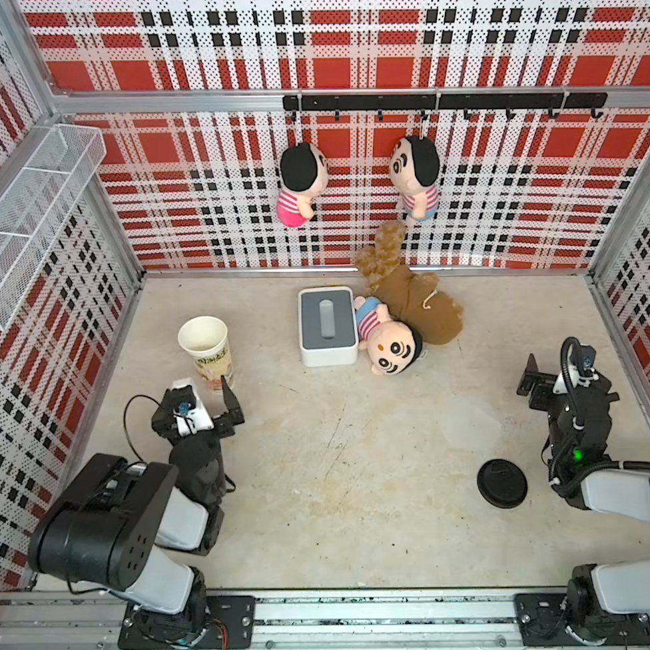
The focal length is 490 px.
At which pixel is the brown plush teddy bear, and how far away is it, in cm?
(409, 295), 103.5 cm
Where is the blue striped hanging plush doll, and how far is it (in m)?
(414, 164), 0.935 m
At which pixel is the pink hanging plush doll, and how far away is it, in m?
(302, 170), 0.959 m
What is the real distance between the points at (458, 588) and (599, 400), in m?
0.374
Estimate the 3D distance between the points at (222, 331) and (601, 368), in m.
0.800
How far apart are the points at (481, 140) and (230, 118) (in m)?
0.514
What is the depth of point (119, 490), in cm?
53.5
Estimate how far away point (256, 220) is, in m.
1.180
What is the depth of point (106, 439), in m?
0.957
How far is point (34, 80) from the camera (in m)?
0.865
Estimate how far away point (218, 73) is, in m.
0.893
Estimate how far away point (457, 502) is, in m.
0.878
